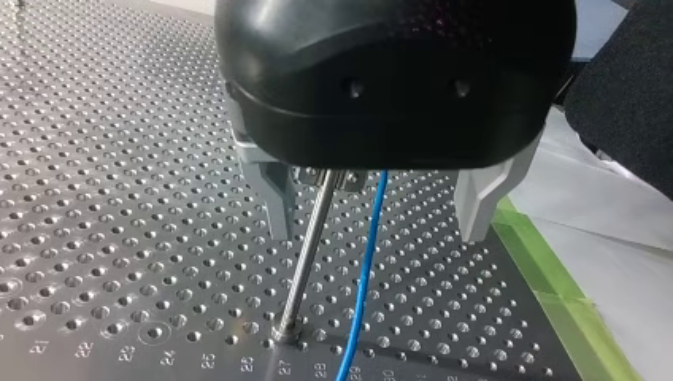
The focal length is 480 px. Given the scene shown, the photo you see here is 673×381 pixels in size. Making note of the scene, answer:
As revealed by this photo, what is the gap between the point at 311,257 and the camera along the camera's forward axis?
24.9cm

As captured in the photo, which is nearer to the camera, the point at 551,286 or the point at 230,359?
the point at 230,359

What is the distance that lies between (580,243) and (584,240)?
14 mm

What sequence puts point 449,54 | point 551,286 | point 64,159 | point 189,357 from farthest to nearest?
point 551,286
point 64,159
point 189,357
point 449,54

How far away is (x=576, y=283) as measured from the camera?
406 mm

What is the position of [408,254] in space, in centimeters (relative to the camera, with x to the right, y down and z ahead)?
(5.2, 3.8, 37.5)

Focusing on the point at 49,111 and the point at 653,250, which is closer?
the point at 49,111

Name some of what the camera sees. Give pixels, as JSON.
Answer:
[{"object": "cable", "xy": [365, 265]}]

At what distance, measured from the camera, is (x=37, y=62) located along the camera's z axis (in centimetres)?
48.4

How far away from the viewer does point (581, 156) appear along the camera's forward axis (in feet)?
2.512

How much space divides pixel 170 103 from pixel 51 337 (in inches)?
11.73

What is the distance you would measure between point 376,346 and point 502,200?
0.267m

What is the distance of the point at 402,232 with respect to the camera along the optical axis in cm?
39.8

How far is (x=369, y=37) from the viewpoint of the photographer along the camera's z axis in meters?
0.081

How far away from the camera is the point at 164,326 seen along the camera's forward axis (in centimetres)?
26.2

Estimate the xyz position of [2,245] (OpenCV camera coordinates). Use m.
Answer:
(-0.197, 0.023, 0.280)

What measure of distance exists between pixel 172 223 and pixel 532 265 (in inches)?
11.44

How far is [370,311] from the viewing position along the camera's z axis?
1.024ft
